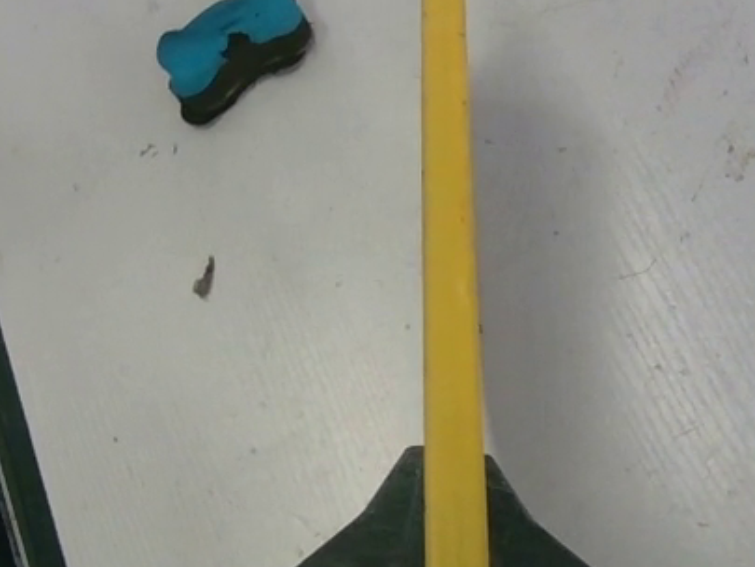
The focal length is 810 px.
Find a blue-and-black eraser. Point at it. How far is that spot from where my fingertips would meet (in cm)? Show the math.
Where the fingertips would meet: at (447, 469), depth: about 14.9 cm
Blue-and-black eraser: at (241, 43), depth: about 38.1 cm
Forward = object depth - fingertip depth = 38.1 - 14.9 = 23.2 cm
Right of the fingertips: about -10.2 cm
Down from the fingertips: about -17.2 cm
Total distance = sqrt(forward^2 + right^2 + down^2) = sqrt(23.2^2 + (-10.2)^2 + (-17.2)^2) = 30.6 cm
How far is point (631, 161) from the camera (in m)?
0.343
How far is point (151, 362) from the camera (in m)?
0.384
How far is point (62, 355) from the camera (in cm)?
39.8
